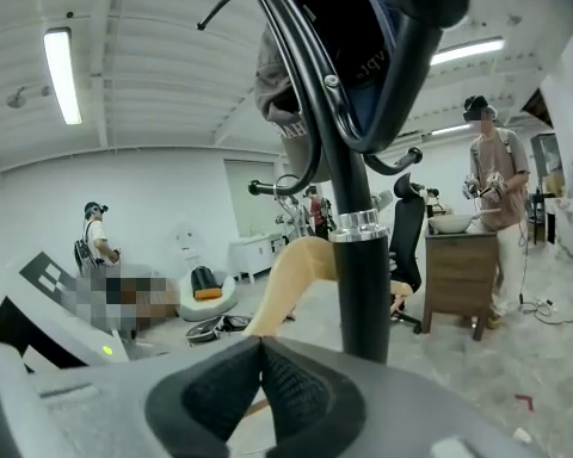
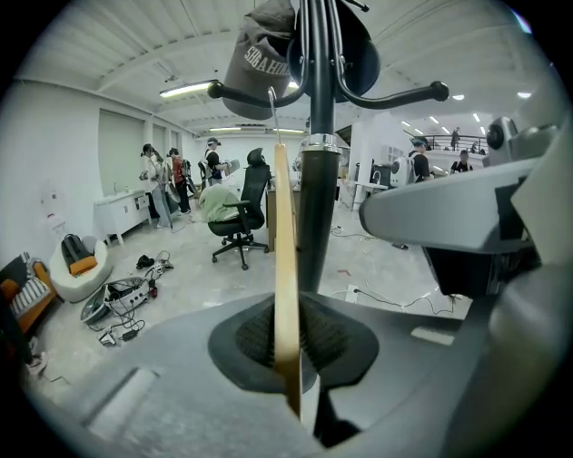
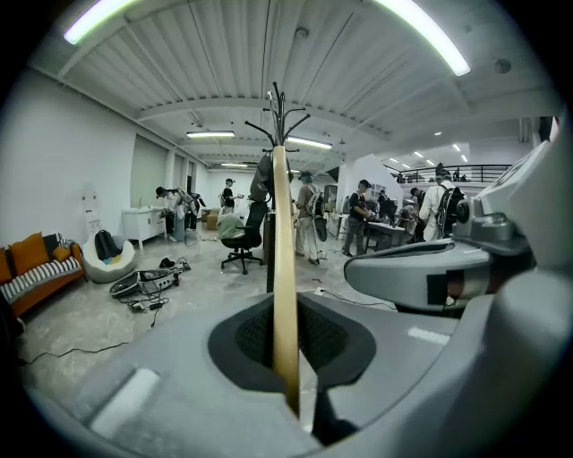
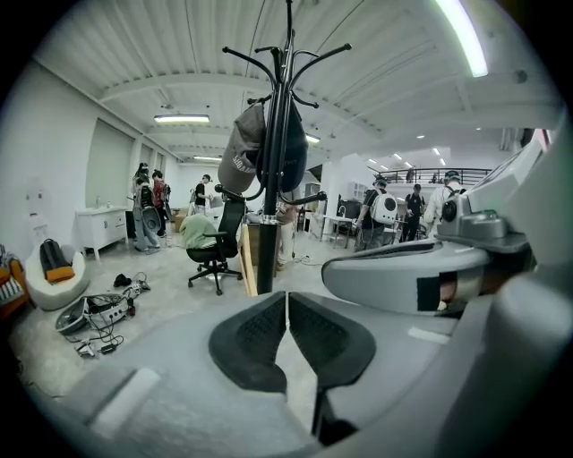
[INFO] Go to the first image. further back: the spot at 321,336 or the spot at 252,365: the spot at 321,336
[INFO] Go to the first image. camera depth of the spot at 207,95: 2.15 m
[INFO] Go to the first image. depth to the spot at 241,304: 2.28 m
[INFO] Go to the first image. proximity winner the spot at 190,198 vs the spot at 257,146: the spot at 190,198
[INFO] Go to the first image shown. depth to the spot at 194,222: 2.95 m
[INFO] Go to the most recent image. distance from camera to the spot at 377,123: 2.13 m
